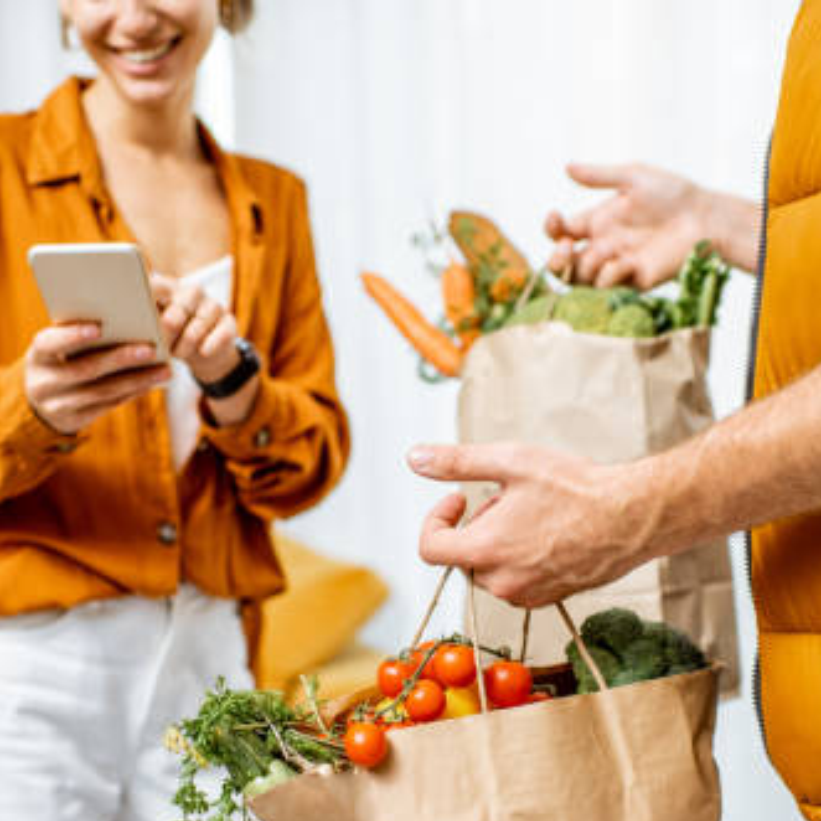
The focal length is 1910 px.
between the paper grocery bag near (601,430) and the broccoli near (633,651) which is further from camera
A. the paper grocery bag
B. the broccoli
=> A
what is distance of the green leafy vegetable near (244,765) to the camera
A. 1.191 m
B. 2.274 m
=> A
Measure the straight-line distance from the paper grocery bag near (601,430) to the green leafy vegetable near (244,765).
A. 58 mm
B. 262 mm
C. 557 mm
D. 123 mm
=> C
